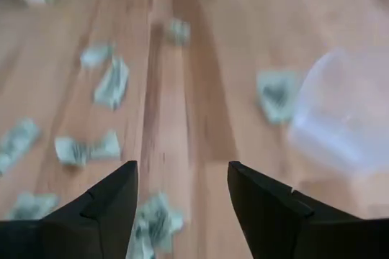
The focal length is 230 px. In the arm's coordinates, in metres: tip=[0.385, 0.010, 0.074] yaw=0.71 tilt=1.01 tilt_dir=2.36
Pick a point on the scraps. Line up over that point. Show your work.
Scraps: at (112, 82)
Where the gripper would land: (191, 221)
Gap right in the picture ≈ -0.082 m
Gap up in the picture ≈ 0.161 m
Picture right, in the arm's axes = (cos(yaw), sin(yaw)) = (cos(0.71), sin(0.71)) = (0.758, 0.652)
Picture up, in the arm's axes = (-sin(yaw), cos(yaw)) = (-0.652, 0.758)
Move = gap right * picture right + gap up * picture up = -0.082 * (0.758, 0.652) + 0.161 * (-0.652, 0.758) = (-0.167, 0.069) m
Target = tip + move = (0.385, 0.010) + (-0.167, 0.069) = (0.218, 0.079) m
Length of the move = sqrt((-0.167)^2 + 0.069^2) = 0.181 m
Lined up before moving (within 0.02 m)? 0.181 >= 0.02, so no
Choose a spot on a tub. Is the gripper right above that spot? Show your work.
Tub: at (346, 108)
Where the gripper would land: (191, 221)
Gap right in the picture ≈ 0.154 m
Gap up in the picture ≈ 0.097 m
Picture right, in the arm's axes = (cos(yaw), sin(yaw)) = (cos(0.71), sin(0.71)) = (0.758, 0.652)
Picture up, in the arm's axes = (-sin(yaw), cos(yaw)) = (-0.652, 0.758)
Move = gap right * picture right + gap up * picture up = 0.154 * (0.758, 0.652) + 0.097 * (-0.652, 0.758) = (0.053, 0.174) m
Target = tip + move = (0.385, 0.010) + (0.053, 0.174) = (0.438, 0.184) m
Length of the move = sqrt(0.053^2 + 0.174^2) = 0.182 m
Lined up (within 0.02 m)? 0.182 >= 0.02, so no
